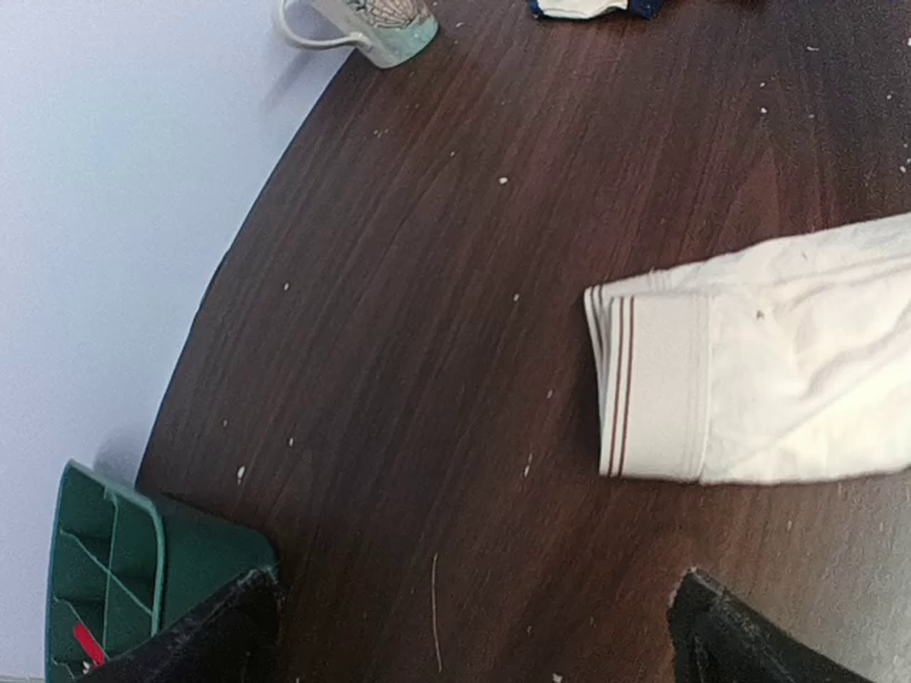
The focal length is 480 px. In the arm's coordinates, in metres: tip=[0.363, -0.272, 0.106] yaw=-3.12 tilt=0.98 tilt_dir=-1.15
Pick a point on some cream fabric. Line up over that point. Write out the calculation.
Cream fabric: pixel (755, 366)
Going straight down, the gripper lands at: (594, 584)
Error right in the image ≈ 0.070 m
Error up in the image ≈ 0.065 m
Image right, in the arm's axes = (cos(yaw), sin(yaw)) = (cos(-3.12), sin(-3.12)) = (-1.000, -0.022)
Image up, in the arm's axes = (-sin(yaw), cos(yaw)) = (0.022, -1.000)
Move = error right * image right + error up * image up = 0.070 * (-1.000, -0.022) + 0.065 * (0.022, -1.000) = (-0.069, -0.067) m
New position = tip + move = (0.363, -0.272) + (-0.069, -0.067) = (0.294, -0.339) m
Length of the move = sqrt((-0.069)^2 + (-0.067)^2) = 0.096 m
Lined up before the move (within 0.02 m)? 0.096 >= 0.02, so no
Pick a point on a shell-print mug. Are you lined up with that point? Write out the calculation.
Shell-print mug: pixel (390, 29)
Going straight down, the gripper lands at: (594, 584)
Error right in the image ≈ -0.105 m
Error up in the image ≈ 0.411 m
Image right, in the arm's axes = (cos(yaw), sin(yaw)) = (cos(-3.12), sin(-3.12)) = (-1.000, -0.022)
Image up, in the arm's axes = (-sin(yaw), cos(yaw)) = (0.022, -1.000)
Move = error right * image right + error up * image up = -0.105 * (-1.000, -0.022) + 0.411 * (0.022, -1.000) = (0.114, -0.409) m
New position = tip + move = (0.363, -0.272) + (0.114, -0.409) = (0.477, -0.681) m
Length of the move = sqrt(0.114^2 + (-0.409)^2) = 0.425 m
Lined up (within 0.02 m)? 0.425 >= 0.02, so no
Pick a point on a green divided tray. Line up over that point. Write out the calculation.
Green divided tray: pixel (137, 558)
Going straight down, the gripper lands at: (594, 584)
Error right in the image ≈ -0.282 m
Error up in the image ≈ -0.010 m, ignoring height (the point only appears above the landing spot because of the viewpoint)
Image right, in the arm's axes = (cos(yaw), sin(yaw)) = (cos(-3.12), sin(-3.12)) = (-1.000, -0.022)
Image up, in the arm's axes = (-sin(yaw), cos(yaw)) = (0.022, -1.000)
Move = error right * image right + error up * image up = -0.282 * (-1.000, -0.022) + (-0.010) * (0.022, -1.000) = (0.282, 0.016) m
New position = tip + move = (0.363, -0.272) + (0.282, 0.016) = (0.645, -0.256) m
Length of the move = sqrt(0.282^2 + 0.016^2) = 0.282 m
Lined up before the move (within 0.02 m)? 0.282 >= 0.02, so no
